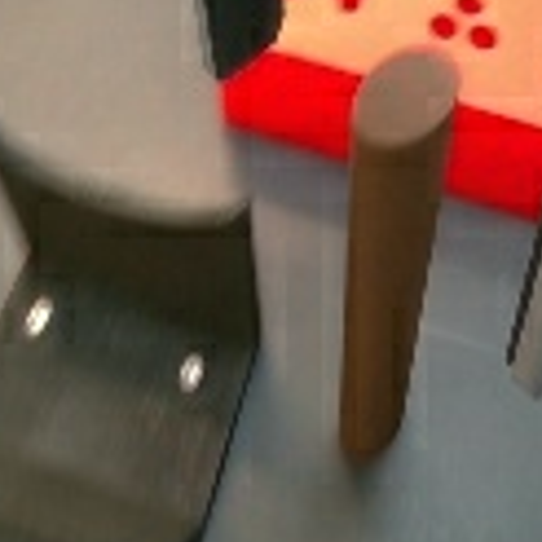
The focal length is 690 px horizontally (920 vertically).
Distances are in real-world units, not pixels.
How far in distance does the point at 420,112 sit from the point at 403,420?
0.488 feet

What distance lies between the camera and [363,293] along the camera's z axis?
0.222 metres

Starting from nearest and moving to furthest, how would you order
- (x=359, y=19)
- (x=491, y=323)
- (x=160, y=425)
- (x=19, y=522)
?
(x=19, y=522)
(x=160, y=425)
(x=491, y=323)
(x=359, y=19)

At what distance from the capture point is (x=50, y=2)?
0.438m

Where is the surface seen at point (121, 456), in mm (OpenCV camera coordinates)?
(-63, 59, 297)

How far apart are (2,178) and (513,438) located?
0.781 ft

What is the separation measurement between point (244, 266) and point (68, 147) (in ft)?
0.481

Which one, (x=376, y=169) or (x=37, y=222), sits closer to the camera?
(x=376, y=169)

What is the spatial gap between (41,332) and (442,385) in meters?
0.184

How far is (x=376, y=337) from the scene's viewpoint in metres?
0.235

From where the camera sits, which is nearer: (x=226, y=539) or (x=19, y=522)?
(x=19, y=522)

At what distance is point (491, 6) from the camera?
34.7 cm

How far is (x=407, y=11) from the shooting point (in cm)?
34.7

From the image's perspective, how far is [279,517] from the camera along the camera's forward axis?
11.35 inches

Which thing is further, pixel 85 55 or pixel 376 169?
pixel 85 55

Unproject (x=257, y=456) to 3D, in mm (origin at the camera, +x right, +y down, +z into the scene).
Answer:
(-5, 61, 301)

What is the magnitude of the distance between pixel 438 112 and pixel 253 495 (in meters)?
0.162

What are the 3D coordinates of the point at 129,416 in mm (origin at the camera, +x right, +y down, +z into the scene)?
(-60, 48, 305)

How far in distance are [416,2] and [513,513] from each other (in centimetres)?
19.6

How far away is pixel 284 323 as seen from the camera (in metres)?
0.330

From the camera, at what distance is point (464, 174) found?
346 millimetres

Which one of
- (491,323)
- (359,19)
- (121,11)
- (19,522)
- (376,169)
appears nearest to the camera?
(376,169)

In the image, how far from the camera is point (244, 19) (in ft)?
0.543
